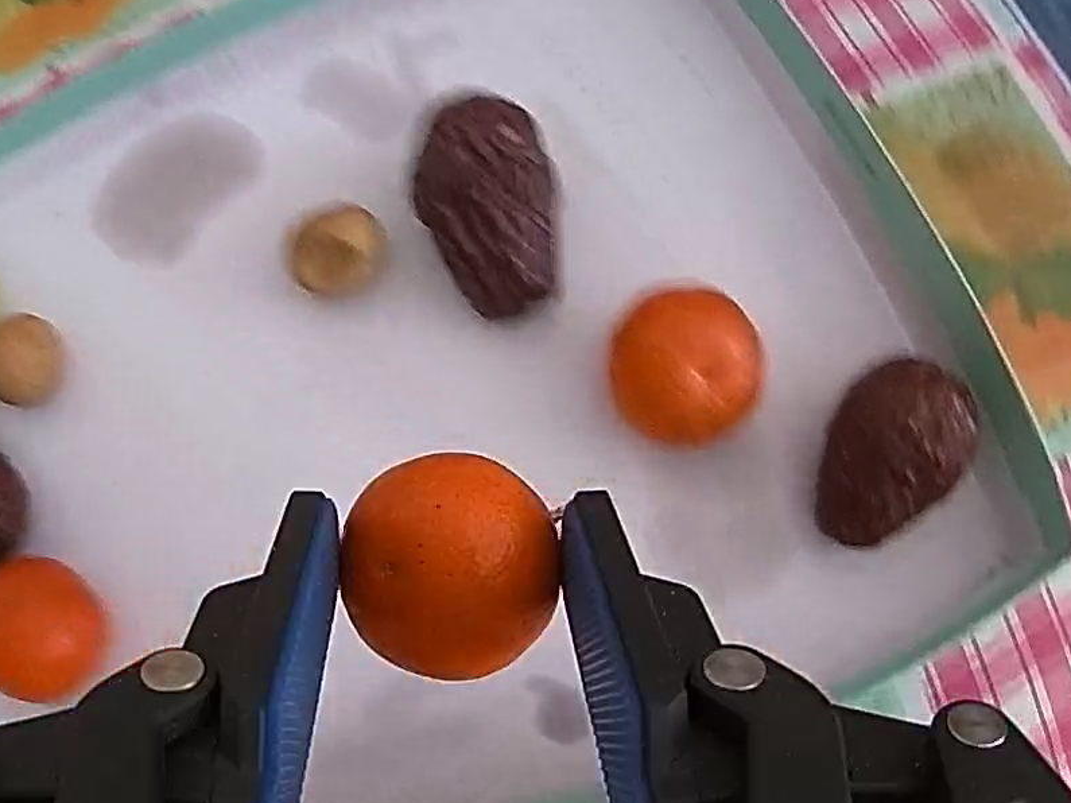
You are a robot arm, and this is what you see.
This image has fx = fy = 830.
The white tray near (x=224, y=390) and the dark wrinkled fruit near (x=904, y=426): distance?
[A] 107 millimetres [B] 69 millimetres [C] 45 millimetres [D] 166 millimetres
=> D
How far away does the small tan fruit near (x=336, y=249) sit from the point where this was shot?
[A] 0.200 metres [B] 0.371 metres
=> A
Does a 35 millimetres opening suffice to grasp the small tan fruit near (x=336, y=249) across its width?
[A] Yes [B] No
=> A
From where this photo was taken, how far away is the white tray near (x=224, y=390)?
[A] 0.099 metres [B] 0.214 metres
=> B
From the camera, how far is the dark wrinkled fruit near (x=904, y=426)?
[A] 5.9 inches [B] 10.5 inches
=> A
